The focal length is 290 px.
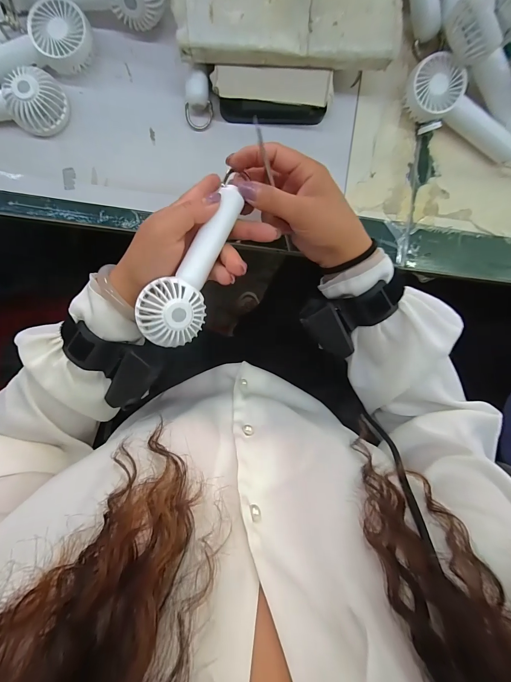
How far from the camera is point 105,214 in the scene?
0.308 metres

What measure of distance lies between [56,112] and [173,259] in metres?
0.219

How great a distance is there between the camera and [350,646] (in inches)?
5.81

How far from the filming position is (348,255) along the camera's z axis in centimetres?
27.0

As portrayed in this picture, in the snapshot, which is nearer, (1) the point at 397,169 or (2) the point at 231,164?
(2) the point at 231,164

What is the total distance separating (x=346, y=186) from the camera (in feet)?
1.116

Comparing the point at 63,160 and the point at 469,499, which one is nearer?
the point at 469,499

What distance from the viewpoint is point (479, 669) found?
0.136 metres

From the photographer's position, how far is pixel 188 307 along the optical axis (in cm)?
23.4

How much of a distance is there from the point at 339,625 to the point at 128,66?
49.6 cm

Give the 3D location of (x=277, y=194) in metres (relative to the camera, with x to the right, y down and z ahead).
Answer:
(0.017, -0.126, 0.246)

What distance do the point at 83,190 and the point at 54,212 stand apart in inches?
1.56

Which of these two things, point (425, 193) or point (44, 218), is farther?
point (425, 193)

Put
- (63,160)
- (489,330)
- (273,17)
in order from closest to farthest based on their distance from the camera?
(273,17) < (63,160) < (489,330)

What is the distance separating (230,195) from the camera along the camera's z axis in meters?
0.241

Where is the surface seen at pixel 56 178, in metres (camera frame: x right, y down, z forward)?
(-0.220, -0.180, 0.296)

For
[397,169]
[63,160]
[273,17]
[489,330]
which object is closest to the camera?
[273,17]

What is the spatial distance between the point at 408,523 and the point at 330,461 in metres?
0.059

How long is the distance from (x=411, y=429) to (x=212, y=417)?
0.638 feet

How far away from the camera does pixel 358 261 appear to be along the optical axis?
27.8 centimetres

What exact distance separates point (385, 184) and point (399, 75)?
0.388ft

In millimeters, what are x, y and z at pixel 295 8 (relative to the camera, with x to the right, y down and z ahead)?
(36, -317, 265)

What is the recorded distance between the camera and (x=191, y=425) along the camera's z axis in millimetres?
245
